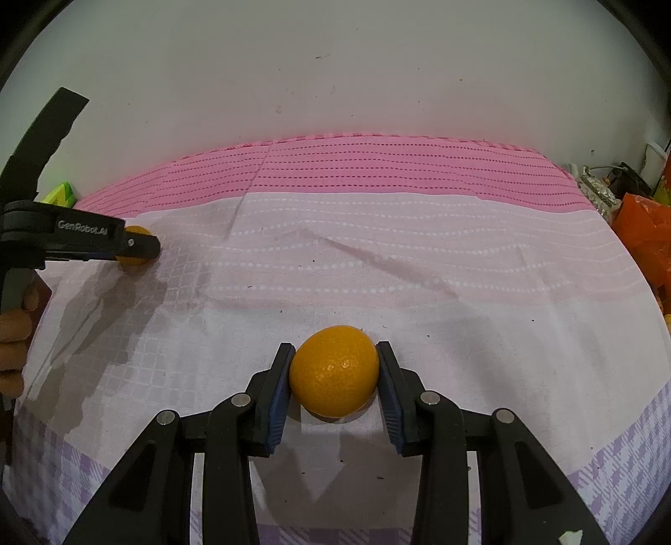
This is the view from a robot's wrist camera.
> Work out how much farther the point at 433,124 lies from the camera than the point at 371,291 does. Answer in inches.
5.8 inches
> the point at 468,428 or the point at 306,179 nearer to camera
the point at 468,428
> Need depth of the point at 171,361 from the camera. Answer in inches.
4.9 inches
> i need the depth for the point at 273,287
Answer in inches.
6.1 inches
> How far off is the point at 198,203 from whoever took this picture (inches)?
9.0 inches
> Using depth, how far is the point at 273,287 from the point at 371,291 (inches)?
2.3 inches
